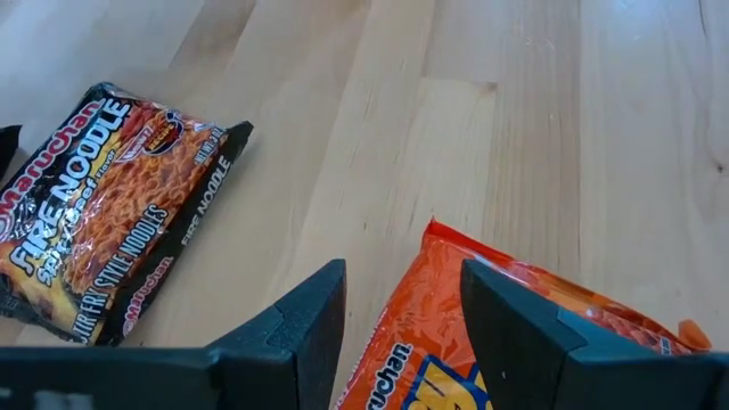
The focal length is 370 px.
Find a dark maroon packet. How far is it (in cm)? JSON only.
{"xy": [97, 216], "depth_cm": 18.6}
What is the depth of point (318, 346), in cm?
7.1
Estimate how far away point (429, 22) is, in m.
0.258
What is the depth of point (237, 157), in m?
0.213
